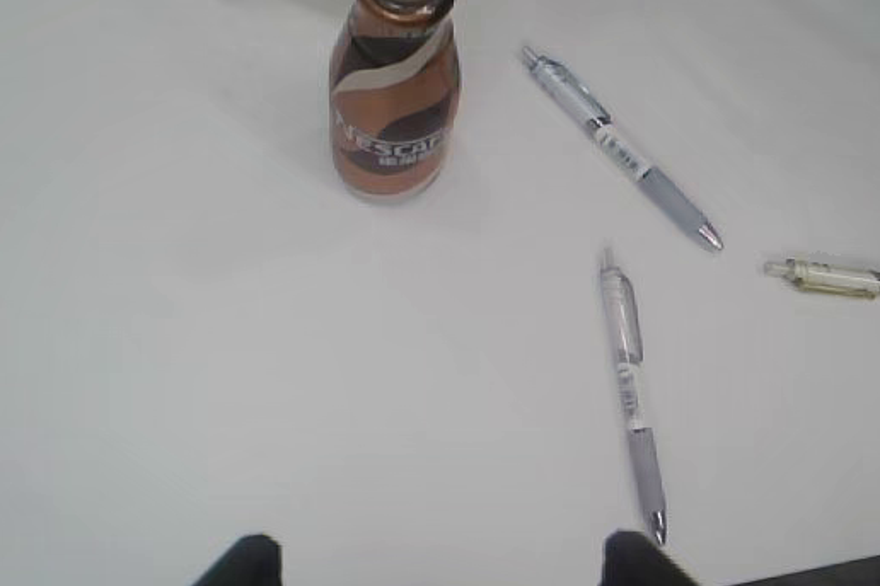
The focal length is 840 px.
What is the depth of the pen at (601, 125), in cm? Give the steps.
Real size ≈ 14.9 cm
Edge pixels: (525, 47), (720, 249)
Size in pixels = √((720 − 525)² + (249 − 47)²) = 281 px
Depth = focal length × real size / size in pixels = 840 × 14.9 / 281 = 44.5 cm
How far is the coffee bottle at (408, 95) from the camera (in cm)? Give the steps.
Real size ≈ 5.4 cm
Edge pixels: (331, 95), (459, 95)
Size in pixels = 459 − 331 = 128 px
Depth = focal length × real size / size in pixels = 840 × 5.4 / 128 = 35.4 cm
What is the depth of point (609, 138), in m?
0.442
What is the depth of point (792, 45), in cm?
47.1
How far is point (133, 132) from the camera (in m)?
0.420
